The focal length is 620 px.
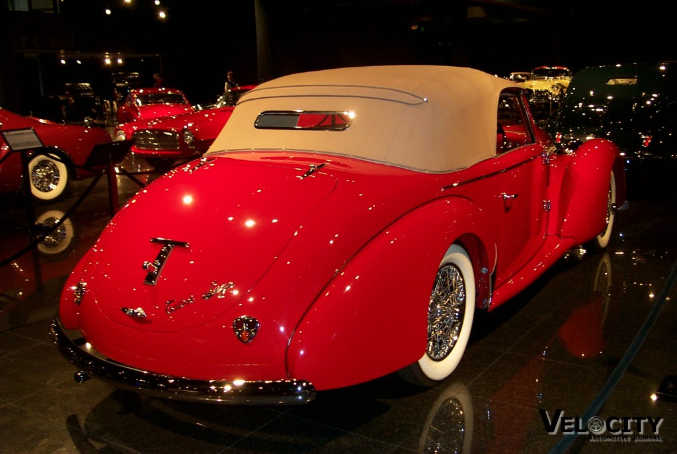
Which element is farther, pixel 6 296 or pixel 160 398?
pixel 6 296

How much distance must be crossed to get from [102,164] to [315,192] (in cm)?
389

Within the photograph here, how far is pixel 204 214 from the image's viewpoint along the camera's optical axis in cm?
298

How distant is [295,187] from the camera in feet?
9.96

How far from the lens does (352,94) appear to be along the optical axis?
364cm

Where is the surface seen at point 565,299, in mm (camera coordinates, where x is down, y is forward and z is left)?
(524, 4461, -1643)

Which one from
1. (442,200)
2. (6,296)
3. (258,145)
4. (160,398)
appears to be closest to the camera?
(160,398)

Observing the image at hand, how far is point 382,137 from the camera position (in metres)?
3.40

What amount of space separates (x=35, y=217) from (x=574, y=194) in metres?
5.99

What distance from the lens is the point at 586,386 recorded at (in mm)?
3205

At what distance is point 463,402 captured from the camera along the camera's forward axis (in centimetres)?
307

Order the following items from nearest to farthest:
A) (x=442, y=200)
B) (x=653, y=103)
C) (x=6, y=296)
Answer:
(x=442, y=200), (x=6, y=296), (x=653, y=103)

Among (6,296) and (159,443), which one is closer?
(159,443)

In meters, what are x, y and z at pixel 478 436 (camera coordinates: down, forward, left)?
(0.94, 2.77, -0.63)

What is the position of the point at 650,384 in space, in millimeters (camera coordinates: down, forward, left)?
(817, 3193, -1615)

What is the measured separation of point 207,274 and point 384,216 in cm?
85

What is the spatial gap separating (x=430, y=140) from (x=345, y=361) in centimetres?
141

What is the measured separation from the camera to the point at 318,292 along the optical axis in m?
2.58

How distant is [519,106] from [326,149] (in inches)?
69.9

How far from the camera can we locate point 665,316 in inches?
163

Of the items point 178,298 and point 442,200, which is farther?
point 442,200

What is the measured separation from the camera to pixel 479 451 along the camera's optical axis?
8.70ft

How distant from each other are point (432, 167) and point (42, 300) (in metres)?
3.22
